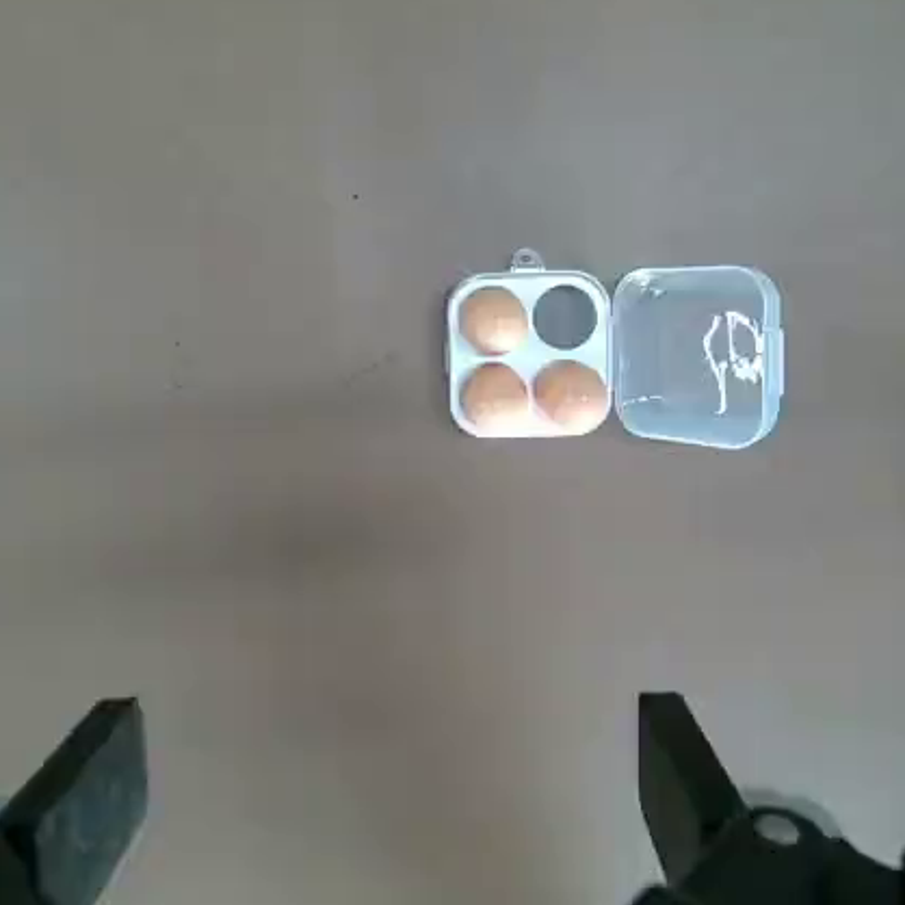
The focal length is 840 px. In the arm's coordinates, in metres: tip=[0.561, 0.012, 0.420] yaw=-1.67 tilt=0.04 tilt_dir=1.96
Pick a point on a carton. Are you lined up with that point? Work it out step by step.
Carton: at (609, 356)
Where the gripper would land: (453, 412)
Gap right in the image ≈ 0.098 m
Gap up in the image ≈ 0.035 m
Image right, in the arm's axes = (cos(yaw), sin(yaw)) = (cos(-1.67), sin(-1.67)) = (-0.099, -0.995)
Image up, in the arm's axes = (-sin(yaw), cos(yaw)) = (0.995, -0.099)
Move = gap right * image right + gap up * image up = 0.098 * (-0.099, -0.995) + 0.035 * (0.995, -0.099) = (0.025, -0.101) m
Goal = tip + move = (0.561, 0.012) + (0.025, -0.101) = (0.586, -0.089) m
Distance to move = sqrt(0.025^2 + (-0.101)^2) = 0.104 m
Lined up (within 0.02 m)? 0.104 >= 0.02, so no
